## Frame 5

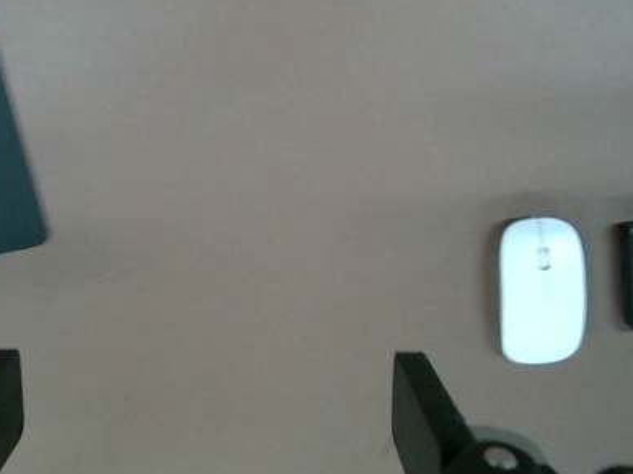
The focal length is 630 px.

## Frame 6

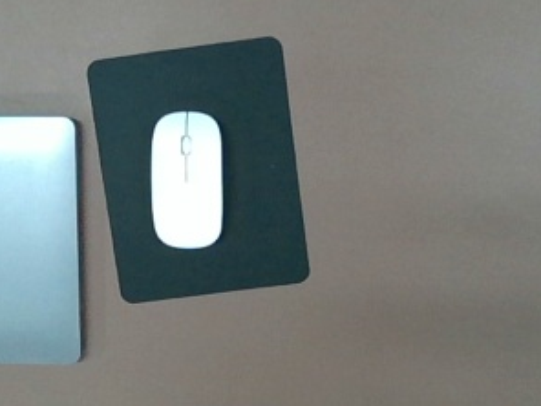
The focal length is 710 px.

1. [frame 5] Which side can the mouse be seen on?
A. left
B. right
B.
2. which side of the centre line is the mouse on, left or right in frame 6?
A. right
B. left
B.
